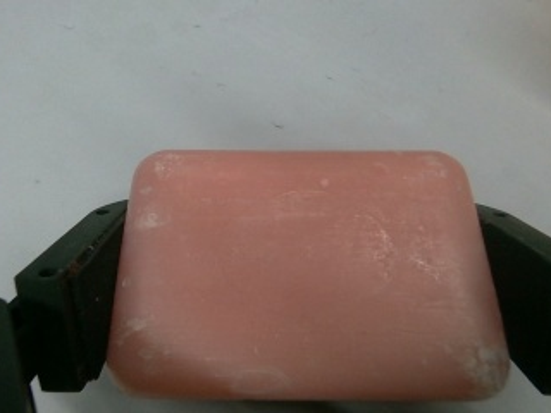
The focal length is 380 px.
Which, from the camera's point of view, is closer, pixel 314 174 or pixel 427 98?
pixel 314 174

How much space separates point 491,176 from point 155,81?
4.46 inches

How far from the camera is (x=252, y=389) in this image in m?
0.07

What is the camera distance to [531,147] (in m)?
0.12

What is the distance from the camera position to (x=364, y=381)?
0.212ft

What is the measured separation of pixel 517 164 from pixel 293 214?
86mm

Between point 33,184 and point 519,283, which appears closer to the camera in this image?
point 519,283

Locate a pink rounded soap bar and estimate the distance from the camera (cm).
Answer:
[303,276], 7.0 cm

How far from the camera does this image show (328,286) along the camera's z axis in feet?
0.23

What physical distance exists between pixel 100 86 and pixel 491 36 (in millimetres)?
142

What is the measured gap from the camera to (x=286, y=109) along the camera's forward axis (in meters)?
0.12

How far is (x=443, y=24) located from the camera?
0.14m

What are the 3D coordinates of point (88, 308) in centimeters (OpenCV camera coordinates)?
(-3.4, 1.9, 6.6)

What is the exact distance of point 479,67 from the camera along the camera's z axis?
13.4cm

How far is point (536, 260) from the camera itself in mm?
70

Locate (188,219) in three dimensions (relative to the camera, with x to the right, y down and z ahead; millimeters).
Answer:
(-17, 3, 75)

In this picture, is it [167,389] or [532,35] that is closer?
[167,389]
